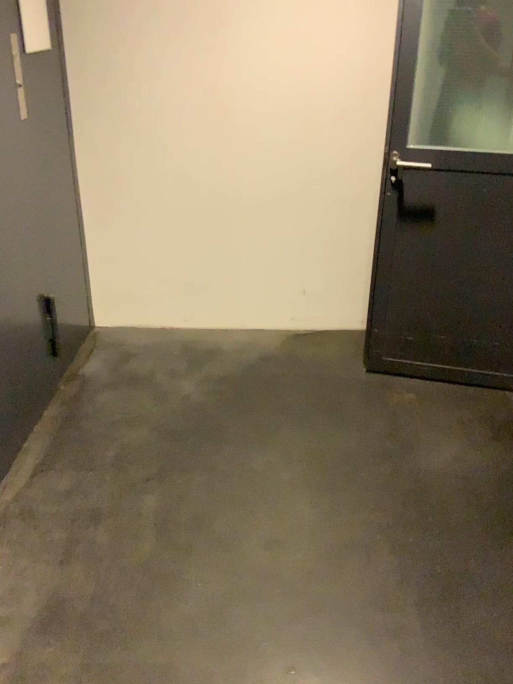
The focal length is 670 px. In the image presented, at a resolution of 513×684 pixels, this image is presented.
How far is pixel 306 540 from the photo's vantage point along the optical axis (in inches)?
85.8

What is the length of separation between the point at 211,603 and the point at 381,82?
7.76 feet

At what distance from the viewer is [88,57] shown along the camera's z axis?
3.06 metres

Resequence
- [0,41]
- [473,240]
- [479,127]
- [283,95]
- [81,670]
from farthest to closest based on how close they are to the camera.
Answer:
[283,95] → [473,240] → [479,127] → [0,41] → [81,670]

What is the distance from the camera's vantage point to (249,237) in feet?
11.3

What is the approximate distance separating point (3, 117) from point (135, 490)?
1397 millimetres

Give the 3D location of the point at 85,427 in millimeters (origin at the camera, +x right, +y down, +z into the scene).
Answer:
(-706, 350, 2774)

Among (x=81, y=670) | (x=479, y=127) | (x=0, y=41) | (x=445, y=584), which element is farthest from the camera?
(x=479, y=127)

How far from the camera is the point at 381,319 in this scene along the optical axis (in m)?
3.10

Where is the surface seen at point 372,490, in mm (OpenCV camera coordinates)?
(415, 531, 2405)

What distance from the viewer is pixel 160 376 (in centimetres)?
317

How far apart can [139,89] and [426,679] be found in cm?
266

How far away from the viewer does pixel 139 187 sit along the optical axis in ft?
10.9

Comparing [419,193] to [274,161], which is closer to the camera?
[419,193]

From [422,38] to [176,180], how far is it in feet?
4.35

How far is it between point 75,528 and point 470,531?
1.30 meters

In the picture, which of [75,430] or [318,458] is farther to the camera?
[75,430]

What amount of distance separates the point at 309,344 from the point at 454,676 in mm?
1953

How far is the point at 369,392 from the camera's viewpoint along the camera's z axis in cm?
303

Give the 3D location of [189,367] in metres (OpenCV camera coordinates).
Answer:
(-0.32, 0.12, 3.26)

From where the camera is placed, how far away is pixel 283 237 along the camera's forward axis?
11.3ft

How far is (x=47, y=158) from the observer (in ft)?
9.39

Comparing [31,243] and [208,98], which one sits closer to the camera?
[31,243]
